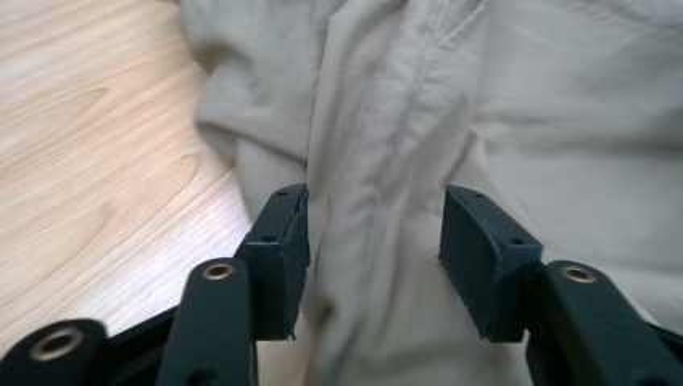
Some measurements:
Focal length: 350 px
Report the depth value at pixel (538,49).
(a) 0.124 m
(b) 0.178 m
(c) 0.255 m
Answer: b
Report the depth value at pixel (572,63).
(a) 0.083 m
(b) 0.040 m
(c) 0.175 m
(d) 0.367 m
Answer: c
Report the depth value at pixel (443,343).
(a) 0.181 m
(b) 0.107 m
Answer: b
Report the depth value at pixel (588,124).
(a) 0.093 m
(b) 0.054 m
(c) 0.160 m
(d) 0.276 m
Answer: c
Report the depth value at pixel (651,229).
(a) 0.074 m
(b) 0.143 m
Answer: b
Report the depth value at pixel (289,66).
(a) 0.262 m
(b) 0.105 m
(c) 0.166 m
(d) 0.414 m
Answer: c
